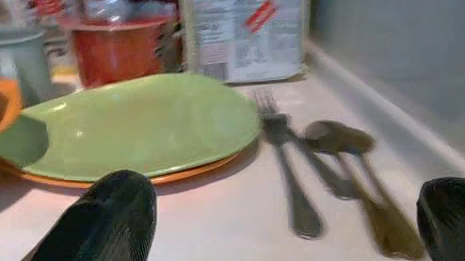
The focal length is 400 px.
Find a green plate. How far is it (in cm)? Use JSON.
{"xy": [161, 124], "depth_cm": 38.4}
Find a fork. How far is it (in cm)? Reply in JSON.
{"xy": [306, 221], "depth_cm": 26.1}
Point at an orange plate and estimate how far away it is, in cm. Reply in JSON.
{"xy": [183, 174], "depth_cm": 27.8}
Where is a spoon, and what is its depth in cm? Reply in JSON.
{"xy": [397, 238], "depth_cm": 24.7}
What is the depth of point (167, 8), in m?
0.524
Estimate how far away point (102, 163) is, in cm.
30.9
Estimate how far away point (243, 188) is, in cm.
29.6
